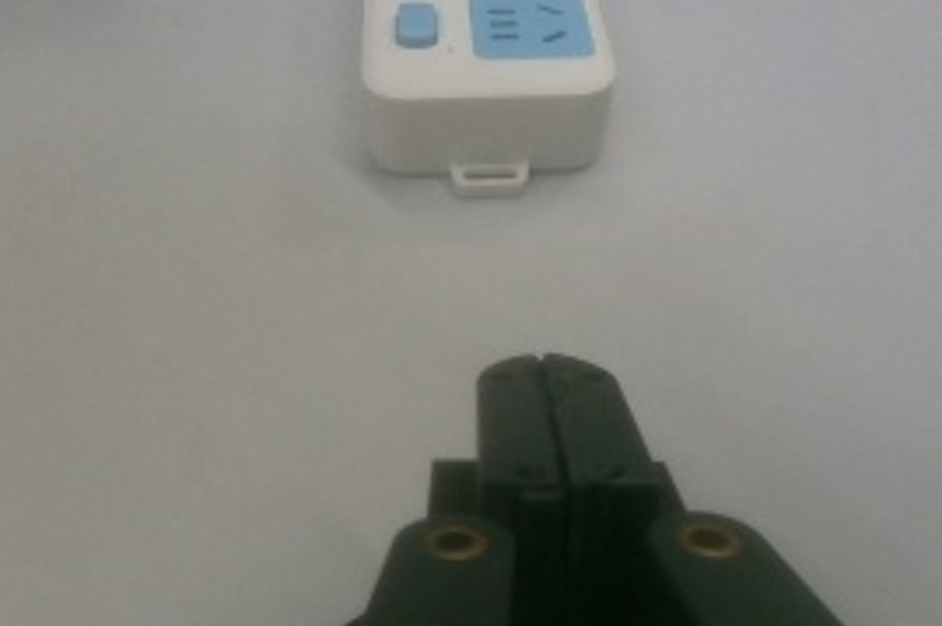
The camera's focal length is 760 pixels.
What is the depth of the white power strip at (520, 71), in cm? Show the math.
True span ≈ 7.0 cm
Opposite edges: (362, 71), (614, 71)
Apparent span = 614 - 362 = 252 px
Distance = focal length * true span / apparent span = 760 * 7.0 / 252 = 21.1 cm
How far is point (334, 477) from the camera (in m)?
0.17
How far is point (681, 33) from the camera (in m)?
0.27
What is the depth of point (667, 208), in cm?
22.4
